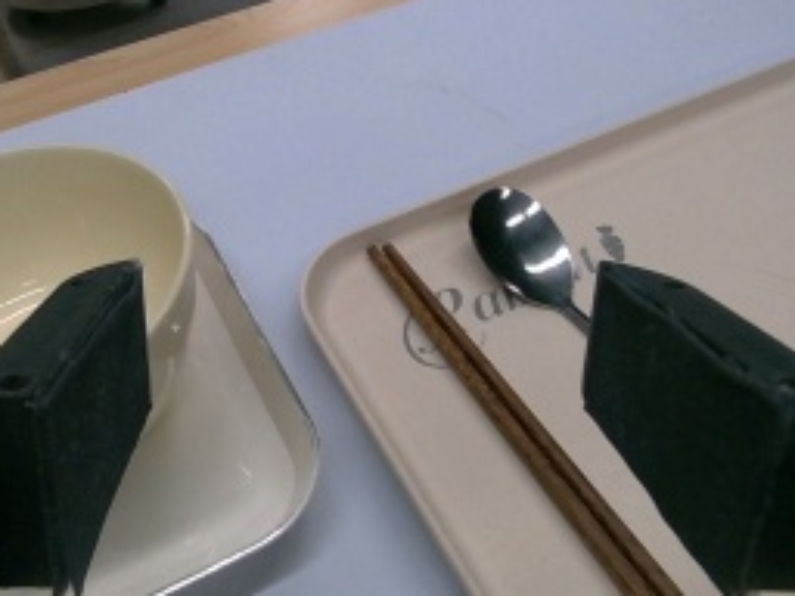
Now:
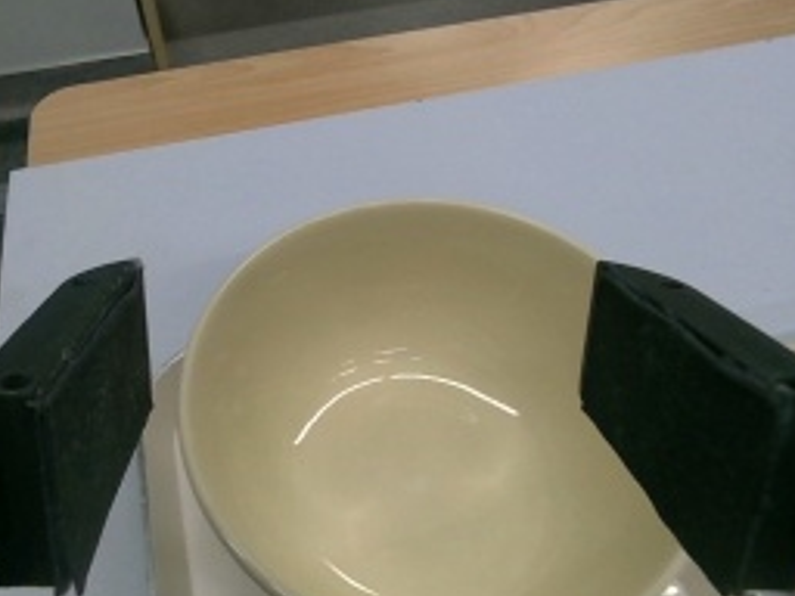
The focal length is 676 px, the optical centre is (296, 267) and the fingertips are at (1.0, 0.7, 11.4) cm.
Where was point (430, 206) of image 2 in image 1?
[21, 153]
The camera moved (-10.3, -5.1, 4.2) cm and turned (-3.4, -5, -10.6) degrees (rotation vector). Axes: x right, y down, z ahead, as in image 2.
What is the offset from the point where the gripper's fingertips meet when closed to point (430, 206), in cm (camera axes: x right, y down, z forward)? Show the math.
Match in image 1: (21, 153)
Lens distortion: small
With the camera's turn undone = (21, 153) rotated by (3.4, 5, 10.6) degrees = (113, 73)
Shift in x = 113 - 430 = -317 px
Pixels from centre = 113 - 296 = -183 px
Depth = (focal length * move right - pixels from centre * move ahead) / shift = (676 * (-10.3) - (-183) * 4.2) / (-317) = (-6962.8 - (-768.6)) / (-317) = -6194.2 / (-317) = 19.5 cm
Right of the camera = (x - centre x) * depth / focal length = (430 - 296) * 19.5 / 676 = 3.9 cm
Down from the camera = (y - centre y) * depth / focal length = (206 - 267) * 19.5 / 676 = -1.8 cm
From the fingertips = (right, down, depth) - fingertips = (3.9, -1.8, 19.5) - (1.0, 0.7, 11.4) = (2.9, -2.5, 8.1) cm
Between the fingers? no
